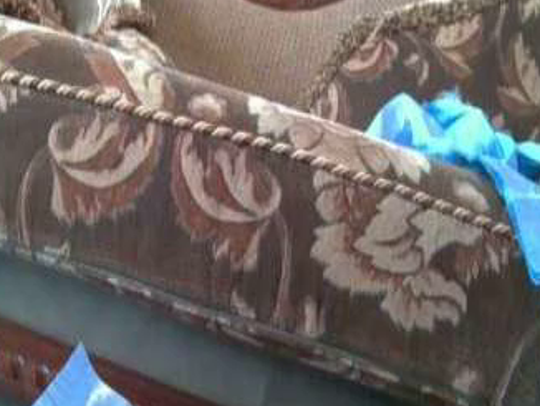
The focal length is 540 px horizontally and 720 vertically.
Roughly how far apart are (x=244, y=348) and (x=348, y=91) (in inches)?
25.84

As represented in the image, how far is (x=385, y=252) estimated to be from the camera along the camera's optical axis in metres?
0.641

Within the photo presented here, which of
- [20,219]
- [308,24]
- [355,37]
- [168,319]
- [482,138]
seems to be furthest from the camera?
[308,24]

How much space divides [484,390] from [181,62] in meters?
1.054

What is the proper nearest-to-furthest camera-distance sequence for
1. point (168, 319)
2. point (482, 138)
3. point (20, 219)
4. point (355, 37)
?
point (20, 219) < point (168, 319) < point (482, 138) < point (355, 37)

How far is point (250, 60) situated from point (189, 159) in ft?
2.928

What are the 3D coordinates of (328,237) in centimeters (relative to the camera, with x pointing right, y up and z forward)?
(6.7, -3.1, 63.9)

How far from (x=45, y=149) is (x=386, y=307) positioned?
42.9cm

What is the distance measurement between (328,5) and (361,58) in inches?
14.95

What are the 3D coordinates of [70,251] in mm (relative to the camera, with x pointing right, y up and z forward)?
(-242, -43, 633)

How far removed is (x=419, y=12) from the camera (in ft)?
4.328

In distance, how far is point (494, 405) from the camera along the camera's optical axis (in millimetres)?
637

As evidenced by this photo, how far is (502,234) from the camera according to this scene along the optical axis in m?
0.657

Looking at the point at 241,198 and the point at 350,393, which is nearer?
the point at 241,198

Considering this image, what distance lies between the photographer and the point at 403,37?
1.284 meters

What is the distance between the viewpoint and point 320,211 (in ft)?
2.104

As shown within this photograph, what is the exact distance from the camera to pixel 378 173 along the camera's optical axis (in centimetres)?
66.4

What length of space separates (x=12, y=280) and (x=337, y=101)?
0.768 m

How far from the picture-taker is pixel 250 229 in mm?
636

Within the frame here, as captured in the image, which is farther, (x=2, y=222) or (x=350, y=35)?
(x=350, y=35)

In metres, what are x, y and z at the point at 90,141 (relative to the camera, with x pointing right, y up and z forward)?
(-0.216, 0.055, 0.637)

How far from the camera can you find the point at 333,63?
1.277m

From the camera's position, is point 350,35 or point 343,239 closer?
point 343,239
